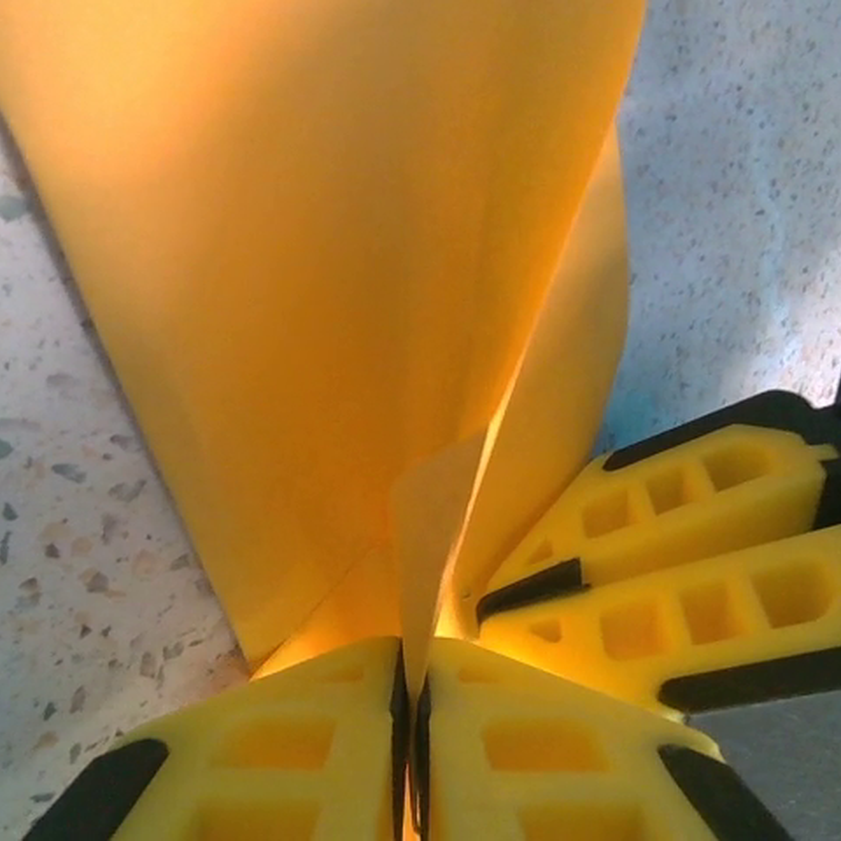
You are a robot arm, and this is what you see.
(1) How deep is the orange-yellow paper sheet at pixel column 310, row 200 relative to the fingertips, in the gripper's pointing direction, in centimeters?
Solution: ~3.3cm
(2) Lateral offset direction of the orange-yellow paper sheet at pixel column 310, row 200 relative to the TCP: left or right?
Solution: left
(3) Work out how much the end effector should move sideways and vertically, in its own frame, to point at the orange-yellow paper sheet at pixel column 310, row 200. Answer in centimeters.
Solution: 1.5cm left, 5.6cm up
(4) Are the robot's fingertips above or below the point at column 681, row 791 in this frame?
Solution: above
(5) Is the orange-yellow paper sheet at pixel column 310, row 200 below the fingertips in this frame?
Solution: no
